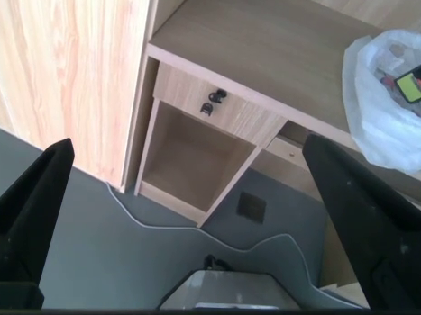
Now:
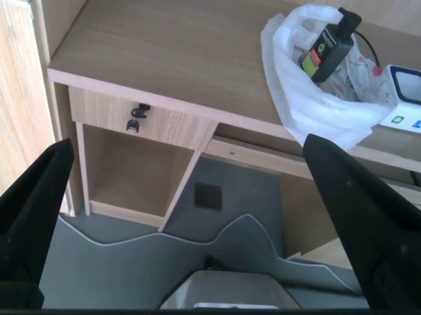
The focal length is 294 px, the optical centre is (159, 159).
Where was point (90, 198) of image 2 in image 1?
[142, 178]
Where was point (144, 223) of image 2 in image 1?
[185, 216]
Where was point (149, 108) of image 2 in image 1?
[225, 95]
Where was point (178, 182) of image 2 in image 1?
[229, 179]
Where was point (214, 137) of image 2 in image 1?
[278, 135]
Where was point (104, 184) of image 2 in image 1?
[157, 169]
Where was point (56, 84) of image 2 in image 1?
[149, 58]
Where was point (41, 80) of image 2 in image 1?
[138, 53]
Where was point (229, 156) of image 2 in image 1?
[288, 157]
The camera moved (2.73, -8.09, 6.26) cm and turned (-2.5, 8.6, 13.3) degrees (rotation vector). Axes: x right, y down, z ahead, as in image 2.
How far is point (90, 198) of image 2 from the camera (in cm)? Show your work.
Match in image 1: (142, 178)
Lens distortion: small
Corrected for the turn = (142, 178) rotated by (2.5, -8.6, -13.3) degrees = (101, 174)
Shift in y = 174 - 198 = -24 px
Pixels from centre = 174 - 159 = 15 px
Depth = (focal length · move down - pixels from centre · move ahead) / shift = (294 · (-8.09) - 15 · 6.26) / (-24) = (-2378.46 - 93.9) / (-24) = -2472.36 / (-24) = 103.0 cm
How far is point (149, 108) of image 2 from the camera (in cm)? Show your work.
Match in image 1: (225, 95)
Lens distortion: small
Corrected for the turn = (225, 95) rotated by (2.5, -8.6, -13.3) degrees = (163, 74)
Shift in y = 74 - 108 = -34 px
Pixels from centre = 74 - 159 = -85 px
Depth = (focal length · move down - pixels from centre · move ahead) / shift = (294 · (-8.09) - (-85) · 6.26) / (-34) = (-2378.46 - (-532.1)) / (-34) = -1846.36 / (-34) = 54.3 cm
